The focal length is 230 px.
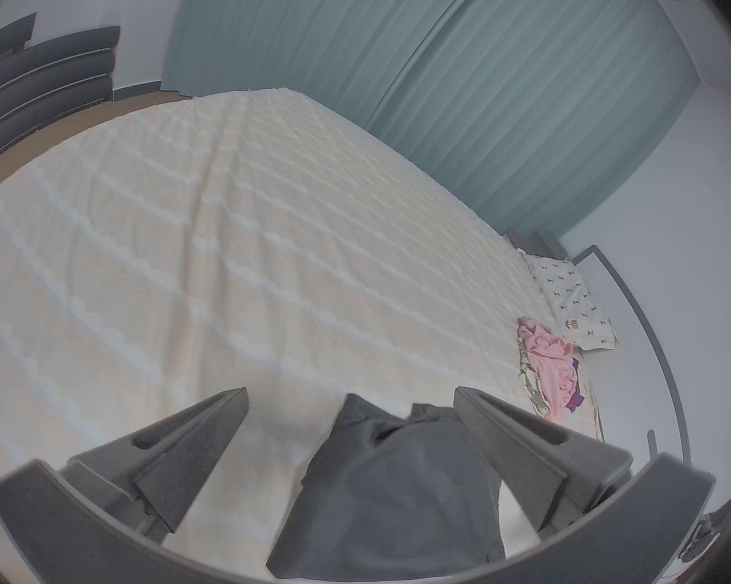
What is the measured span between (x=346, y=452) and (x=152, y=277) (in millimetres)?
250

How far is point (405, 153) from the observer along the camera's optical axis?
127.3 centimetres

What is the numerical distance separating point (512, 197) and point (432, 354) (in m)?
1.55

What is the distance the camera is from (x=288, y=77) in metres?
0.98

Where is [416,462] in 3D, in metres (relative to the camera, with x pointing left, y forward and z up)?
(-0.055, 0.199, -0.175)

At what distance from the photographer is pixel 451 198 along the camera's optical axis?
40.54 inches

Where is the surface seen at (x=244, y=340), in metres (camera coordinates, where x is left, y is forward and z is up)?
(0.118, 0.201, -0.049)

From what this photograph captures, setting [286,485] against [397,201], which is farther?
[397,201]

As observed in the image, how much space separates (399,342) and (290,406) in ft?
0.58

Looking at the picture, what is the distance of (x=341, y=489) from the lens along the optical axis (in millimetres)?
149

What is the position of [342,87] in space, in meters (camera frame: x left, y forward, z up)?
(0.112, 1.018, 1.189)

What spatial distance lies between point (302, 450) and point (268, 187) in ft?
1.24

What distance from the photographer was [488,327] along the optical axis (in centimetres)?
50.4

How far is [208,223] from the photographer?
0.23 meters

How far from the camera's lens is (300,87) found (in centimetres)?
102.9

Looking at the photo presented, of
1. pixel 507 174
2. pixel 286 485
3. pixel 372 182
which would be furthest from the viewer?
pixel 507 174

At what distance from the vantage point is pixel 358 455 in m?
0.18

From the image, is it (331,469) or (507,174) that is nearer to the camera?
(331,469)

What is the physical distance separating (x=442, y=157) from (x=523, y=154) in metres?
0.54

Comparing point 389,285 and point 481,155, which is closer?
point 389,285

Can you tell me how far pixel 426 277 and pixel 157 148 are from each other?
1.807 feet

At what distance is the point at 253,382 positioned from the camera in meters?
0.19

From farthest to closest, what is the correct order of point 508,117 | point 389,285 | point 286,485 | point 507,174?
point 507,174 → point 508,117 → point 389,285 → point 286,485
